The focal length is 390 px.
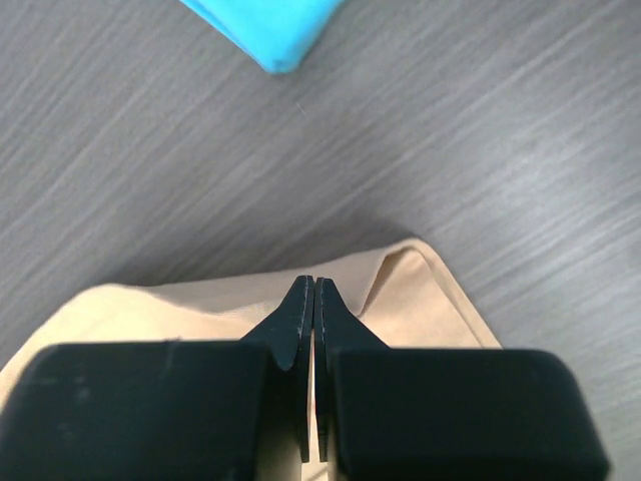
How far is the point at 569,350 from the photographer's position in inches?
8.23

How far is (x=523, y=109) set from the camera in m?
0.19

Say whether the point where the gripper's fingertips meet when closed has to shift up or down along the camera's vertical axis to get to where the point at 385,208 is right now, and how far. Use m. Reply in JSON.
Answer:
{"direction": "up", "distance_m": 0.035}

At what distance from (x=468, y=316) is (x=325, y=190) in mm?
106

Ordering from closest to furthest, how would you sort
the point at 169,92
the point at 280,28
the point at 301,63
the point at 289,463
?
the point at 289,463 → the point at 280,28 → the point at 301,63 → the point at 169,92

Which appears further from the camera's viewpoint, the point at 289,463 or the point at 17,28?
the point at 17,28

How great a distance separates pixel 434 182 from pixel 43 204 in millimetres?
261

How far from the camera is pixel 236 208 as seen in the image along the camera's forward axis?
0.778ft

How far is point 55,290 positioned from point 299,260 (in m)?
0.19

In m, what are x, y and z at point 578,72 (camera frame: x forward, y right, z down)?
(0.184, 0.121, -0.079)

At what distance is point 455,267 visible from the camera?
0.21m

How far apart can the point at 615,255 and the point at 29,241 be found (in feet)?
1.21

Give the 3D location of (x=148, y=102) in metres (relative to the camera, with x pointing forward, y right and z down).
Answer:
(0.236, -0.105, -0.083)

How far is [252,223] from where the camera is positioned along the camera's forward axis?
237 mm

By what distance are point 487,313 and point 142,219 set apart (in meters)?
0.22

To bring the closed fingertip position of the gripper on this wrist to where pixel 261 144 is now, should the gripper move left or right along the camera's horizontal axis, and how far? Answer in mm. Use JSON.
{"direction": "left", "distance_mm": 32}

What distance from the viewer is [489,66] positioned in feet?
0.63

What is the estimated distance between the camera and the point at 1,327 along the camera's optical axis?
0.991 feet

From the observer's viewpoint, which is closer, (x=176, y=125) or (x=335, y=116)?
(x=335, y=116)

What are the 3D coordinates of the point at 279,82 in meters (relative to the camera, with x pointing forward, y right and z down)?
(0.216, -0.023, -0.087)

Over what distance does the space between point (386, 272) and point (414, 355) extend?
0.19 metres

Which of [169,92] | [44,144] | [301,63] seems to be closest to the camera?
[301,63]

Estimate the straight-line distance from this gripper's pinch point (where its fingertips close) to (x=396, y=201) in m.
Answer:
0.09

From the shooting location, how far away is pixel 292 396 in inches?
1.90

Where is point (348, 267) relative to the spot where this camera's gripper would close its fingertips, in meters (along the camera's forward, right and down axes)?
(0.074, 0.018, -0.003)

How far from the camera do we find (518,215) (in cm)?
20.2

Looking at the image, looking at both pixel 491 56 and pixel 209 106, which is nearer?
pixel 491 56
